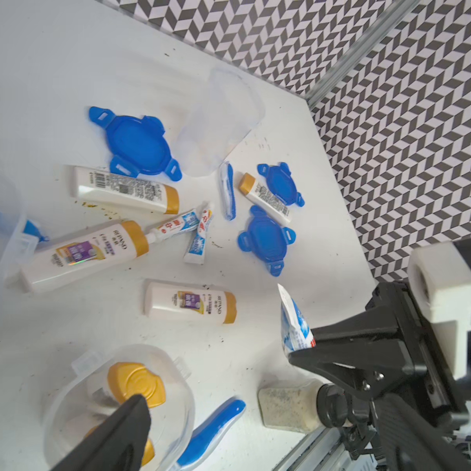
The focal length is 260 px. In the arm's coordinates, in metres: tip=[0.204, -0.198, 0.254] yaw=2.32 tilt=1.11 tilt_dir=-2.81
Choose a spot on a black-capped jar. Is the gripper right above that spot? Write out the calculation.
Black-capped jar: pixel (284, 407)
Where the gripper would land: (99, 403)
Offset right in the image ≈ 0.200 m
Offset up in the image ≈ -0.005 m
Image right, in the arm's axes = (cos(yaw), sin(yaw)) = (cos(2.32), sin(2.32)) = (-0.681, 0.732)
Image up, in the arm's axes = (-sin(yaw), cos(yaw)) = (-0.732, -0.681)
Move = offset right · image right + offset up · image up = 0.200 · (-0.681, 0.732) + (-0.005) · (-0.732, -0.681) = (-0.133, 0.150) m
Goal = tip + move = (0.204, -0.198) + (-0.133, 0.150) = (0.071, -0.048) m
Distance to move = √((-0.133)² + 0.150²) = 0.200 m
Lined up (within 0.02 m)? 0.200 ≥ 0.02, so no
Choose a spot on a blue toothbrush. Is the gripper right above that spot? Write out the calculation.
Blue toothbrush: pixel (210, 432)
Where the gripper would land: (99, 403)
Offset right in the image ≈ 0.128 m
Offset up in the image ≈ -0.029 m
Image right, in the arm's axes = (cos(yaw), sin(yaw)) = (cos(2.32), sin(2.32)) = (-0.681, 0.732)
Image up, in the arm's axes = (-sin(yaw), cos(yaw)) = (-0.732, -0.681)
Move = offset right · image right + offset up · image up = 0.128 · (-0.681, 0.732) + (-0.029) · (-0.732, -0.681) = (-0.066, 0.113) m
Goal = tip + move = (0.204, -0.198) + (-0.066, 0.113) = (0.138, -0.085) m
Distance to move = √((-0.066)² + 0.113²) = 0.131 m
Lined up (within 0.02 m)? 0.131 ≥ 0.02, so no
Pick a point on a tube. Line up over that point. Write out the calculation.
Tube: pixel (294, 326)
Where the gripper would land: (99, 403)
Offset right in the image ≈ 0.074 m
Offset up in the image ≈ 0.044 m
Image right, in the arm's axes = (cos(yaw), sin(yaw)) = (cos(2.32), sin(2.32)) = (-0.681, 0.732)
Image up, in the arm's axes = (-sin(yaw), cos(yaw)) = (-0.732, -0.681)
Move = offset right · image right + offset up · image up = 0.074 · (-0.681, 0.732) + 0.044 · (-0.732, -0.681) = (-0.083, 0.024) m
Goal = tip + move = (0.204, -0.198) + (-0.083, 0.024) = (0.121, -0.174) m
Distance to move = √((-0.083)² + 0.024²) = 0.086 m
Lined up before moving (within 0.02 m)? 0.086 ≥ 0.02, so no
